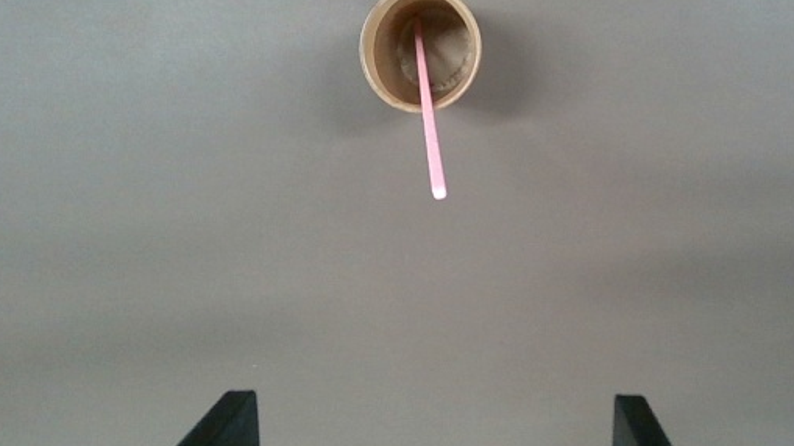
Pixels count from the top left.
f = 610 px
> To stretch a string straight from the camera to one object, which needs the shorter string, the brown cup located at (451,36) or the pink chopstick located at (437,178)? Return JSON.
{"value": "the pink chopstick"}
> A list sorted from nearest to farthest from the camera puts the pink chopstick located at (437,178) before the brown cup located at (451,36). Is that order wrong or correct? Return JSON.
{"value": "correct"}
